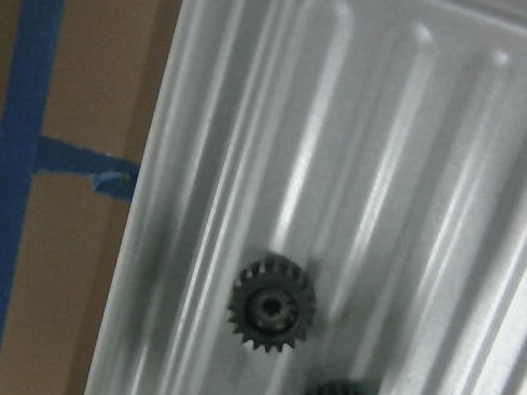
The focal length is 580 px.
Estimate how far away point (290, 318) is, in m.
0.13
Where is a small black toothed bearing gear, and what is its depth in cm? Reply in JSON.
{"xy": [272, 302], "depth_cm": 13.5}
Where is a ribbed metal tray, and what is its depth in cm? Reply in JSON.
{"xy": [460, 145], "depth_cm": 13.6}
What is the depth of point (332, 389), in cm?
14.6
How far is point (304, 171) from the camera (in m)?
0.14
